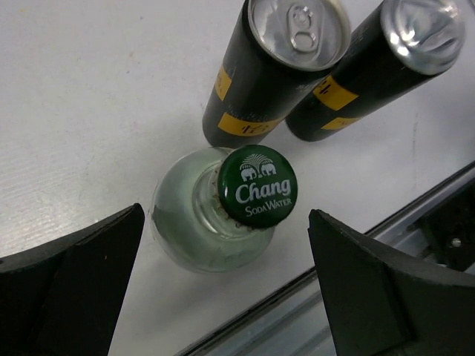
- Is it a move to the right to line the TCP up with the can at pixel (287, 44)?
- yep
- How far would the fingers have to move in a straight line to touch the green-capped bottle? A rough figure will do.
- 6cm
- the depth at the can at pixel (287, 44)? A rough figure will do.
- 14cm
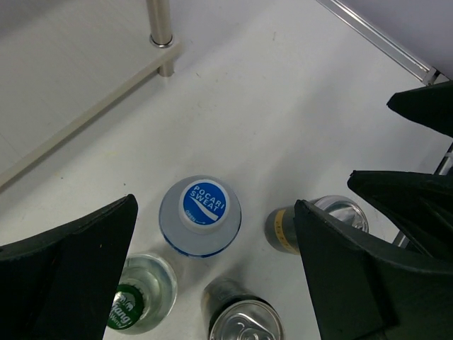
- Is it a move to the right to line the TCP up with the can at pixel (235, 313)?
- yep
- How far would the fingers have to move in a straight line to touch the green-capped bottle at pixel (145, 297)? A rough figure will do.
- 9cm
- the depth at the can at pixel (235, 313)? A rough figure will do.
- 20cm
